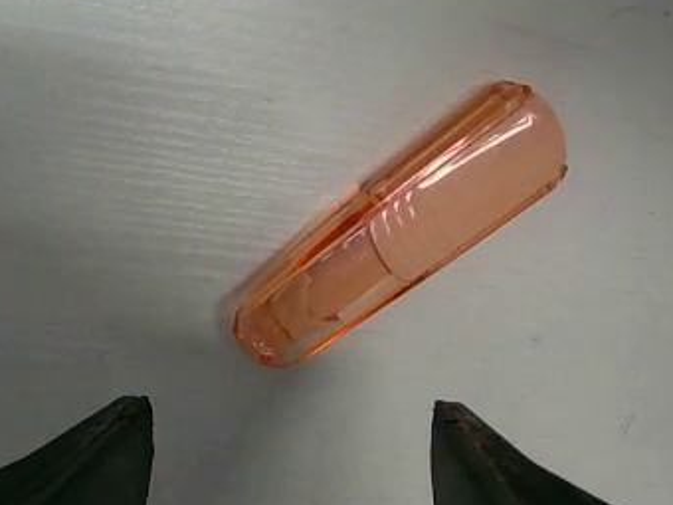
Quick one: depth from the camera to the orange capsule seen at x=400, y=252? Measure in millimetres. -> Roughly 172 mm.
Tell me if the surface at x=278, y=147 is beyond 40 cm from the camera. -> No.
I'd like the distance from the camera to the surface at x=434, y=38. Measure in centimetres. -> I'd say 17.1 cm.
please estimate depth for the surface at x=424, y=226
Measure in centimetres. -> 17.2 cm, roughly.
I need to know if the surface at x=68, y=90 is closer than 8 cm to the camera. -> No.
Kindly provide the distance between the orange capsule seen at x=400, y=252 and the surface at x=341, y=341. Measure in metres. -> I'd say 0.030 m.
